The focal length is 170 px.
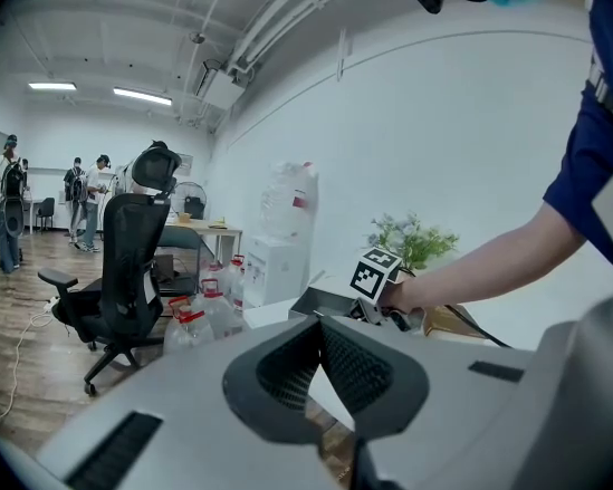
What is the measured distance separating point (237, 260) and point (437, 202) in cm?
166.7

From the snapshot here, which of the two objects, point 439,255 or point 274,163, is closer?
point 439,255

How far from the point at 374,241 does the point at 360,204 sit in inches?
14.26

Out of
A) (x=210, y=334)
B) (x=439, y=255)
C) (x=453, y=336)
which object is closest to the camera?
(x=453, y=336)

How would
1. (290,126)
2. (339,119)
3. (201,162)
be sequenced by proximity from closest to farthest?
(339,119)
(290,126)
(201,162)

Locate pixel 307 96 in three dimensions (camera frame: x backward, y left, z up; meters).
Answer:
(-1.132, 0.010, 1.257)

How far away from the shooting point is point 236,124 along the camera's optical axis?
102.21 inches

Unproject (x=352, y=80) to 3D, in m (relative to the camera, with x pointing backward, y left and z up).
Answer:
(-0.804, -0.288, 1.088)

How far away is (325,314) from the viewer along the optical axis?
0.442 metres

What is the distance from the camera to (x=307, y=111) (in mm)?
1128

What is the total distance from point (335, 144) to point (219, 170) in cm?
315.3

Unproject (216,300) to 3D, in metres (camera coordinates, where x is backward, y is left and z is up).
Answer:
(-0.990, 0.570, -0.356)

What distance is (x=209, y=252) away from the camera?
346.0 centimetres

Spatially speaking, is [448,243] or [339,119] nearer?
[448,243]

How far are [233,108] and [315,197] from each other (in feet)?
11.284

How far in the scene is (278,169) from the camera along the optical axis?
0.941 meters

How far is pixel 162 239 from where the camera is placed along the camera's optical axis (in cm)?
121.9

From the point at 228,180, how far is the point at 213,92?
5.154 feet

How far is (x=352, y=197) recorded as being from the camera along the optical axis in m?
0.864

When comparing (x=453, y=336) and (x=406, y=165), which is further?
(x=406, y=165)

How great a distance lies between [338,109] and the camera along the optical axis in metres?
0.900

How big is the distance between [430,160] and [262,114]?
80.93 inches

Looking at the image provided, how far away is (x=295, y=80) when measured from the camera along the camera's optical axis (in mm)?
1272
